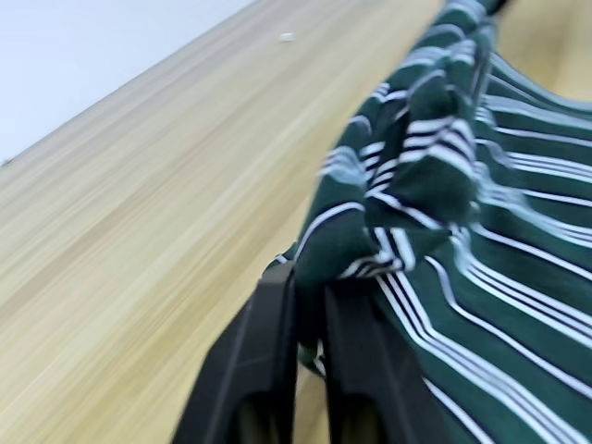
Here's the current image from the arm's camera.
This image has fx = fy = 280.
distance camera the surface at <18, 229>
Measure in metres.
0.349 m
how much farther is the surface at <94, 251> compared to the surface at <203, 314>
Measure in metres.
0.081 m
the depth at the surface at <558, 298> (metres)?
0.125 m
